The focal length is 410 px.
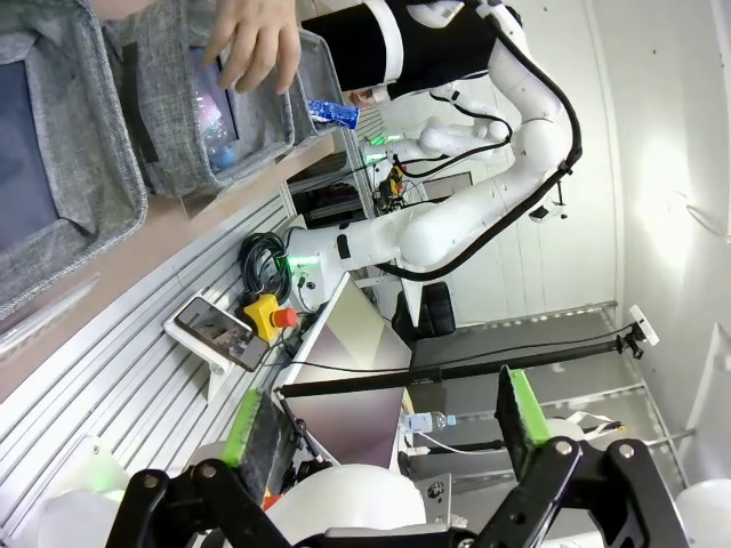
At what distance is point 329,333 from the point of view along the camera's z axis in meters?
1.06

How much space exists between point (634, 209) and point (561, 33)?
5.177 feet

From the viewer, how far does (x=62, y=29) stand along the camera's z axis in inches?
9.36

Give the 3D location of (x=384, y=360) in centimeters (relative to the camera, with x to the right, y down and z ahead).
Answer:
(5.7, 23.7, 121.2)

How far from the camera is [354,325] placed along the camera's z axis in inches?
46.14

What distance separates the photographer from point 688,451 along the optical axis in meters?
2.15

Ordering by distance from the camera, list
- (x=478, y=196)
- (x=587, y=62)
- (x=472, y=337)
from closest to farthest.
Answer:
(x=478, y=196)
(x=587, y=62)
(x=472, y=337)

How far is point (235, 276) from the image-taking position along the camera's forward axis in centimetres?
78.6

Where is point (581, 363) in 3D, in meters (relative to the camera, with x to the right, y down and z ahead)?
(1.942, 0.746, 3.306)

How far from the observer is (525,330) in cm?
402.7

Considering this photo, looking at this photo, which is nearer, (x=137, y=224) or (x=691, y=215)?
(x=137, y=224)

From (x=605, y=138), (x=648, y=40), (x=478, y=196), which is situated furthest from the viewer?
(x=605, y=138)

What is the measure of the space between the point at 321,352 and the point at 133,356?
53.2 centimetres

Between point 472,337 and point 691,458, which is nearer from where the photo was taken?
point 691,458

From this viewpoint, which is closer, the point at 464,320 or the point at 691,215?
the point at 691,215

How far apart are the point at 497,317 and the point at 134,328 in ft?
13.39

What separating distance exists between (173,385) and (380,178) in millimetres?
1707

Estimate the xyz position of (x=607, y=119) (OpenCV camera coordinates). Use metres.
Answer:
(2.075, -1.383, 2.933)

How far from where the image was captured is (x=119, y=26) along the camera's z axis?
0.31m

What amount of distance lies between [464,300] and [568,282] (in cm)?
109.9

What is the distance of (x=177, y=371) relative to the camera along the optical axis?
23.09 inches

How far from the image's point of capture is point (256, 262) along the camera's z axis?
83.7cm

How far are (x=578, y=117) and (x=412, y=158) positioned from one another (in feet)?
6.43
